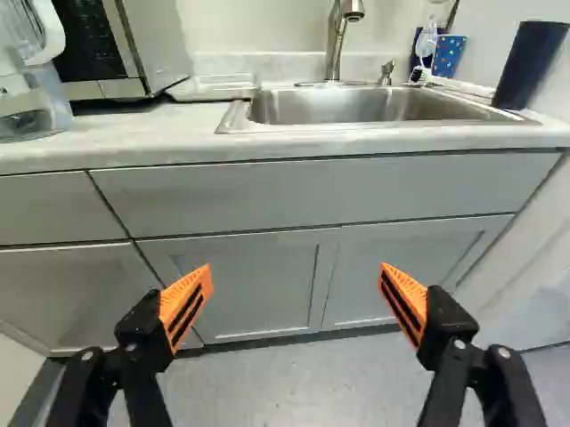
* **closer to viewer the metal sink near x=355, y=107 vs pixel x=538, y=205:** pixel x=538, y=205
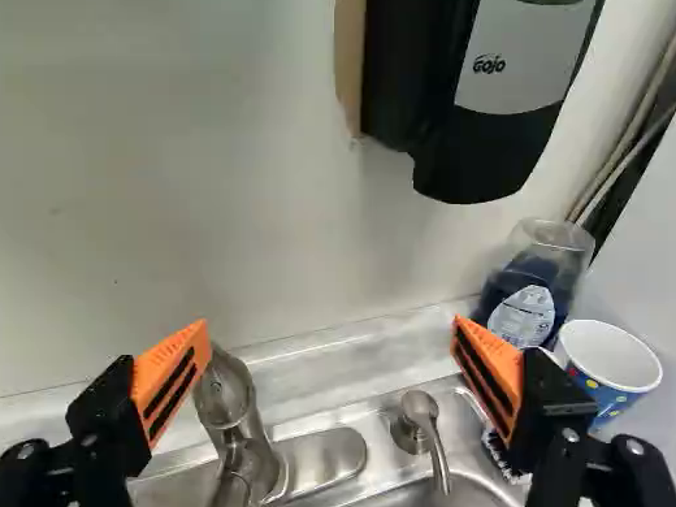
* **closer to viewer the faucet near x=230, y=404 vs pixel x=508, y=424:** pixel x=508, y=424
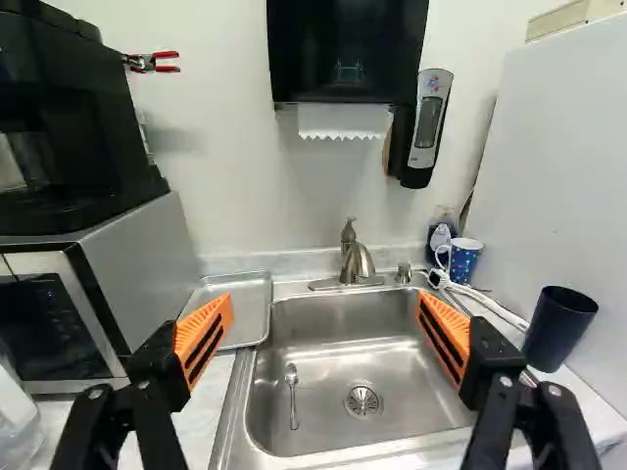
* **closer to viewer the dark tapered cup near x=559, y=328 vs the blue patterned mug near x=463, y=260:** dark tapered cup
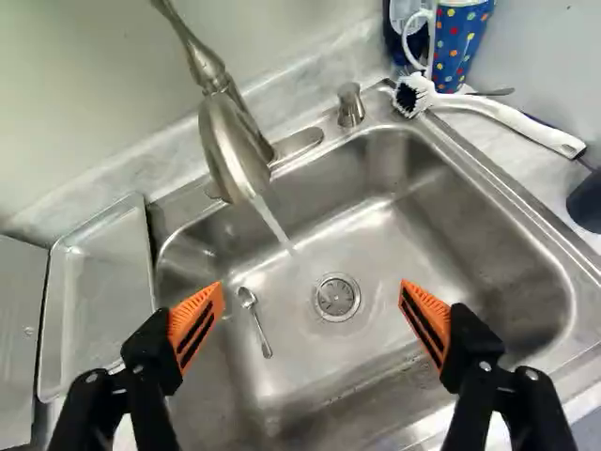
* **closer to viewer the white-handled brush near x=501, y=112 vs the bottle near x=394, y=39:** white-handled brush
